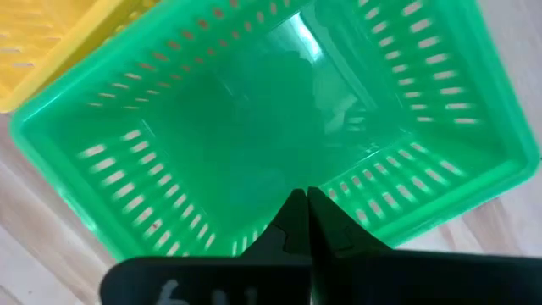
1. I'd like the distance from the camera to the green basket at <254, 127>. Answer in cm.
17.1
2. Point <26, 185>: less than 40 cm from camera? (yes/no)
yes
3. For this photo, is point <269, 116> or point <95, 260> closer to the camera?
point <269, 116>
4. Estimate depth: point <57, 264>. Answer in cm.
22.9
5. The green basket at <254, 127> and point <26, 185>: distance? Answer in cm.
18.8
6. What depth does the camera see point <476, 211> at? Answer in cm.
21.5
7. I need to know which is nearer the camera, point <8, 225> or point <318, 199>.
point <318, 199>
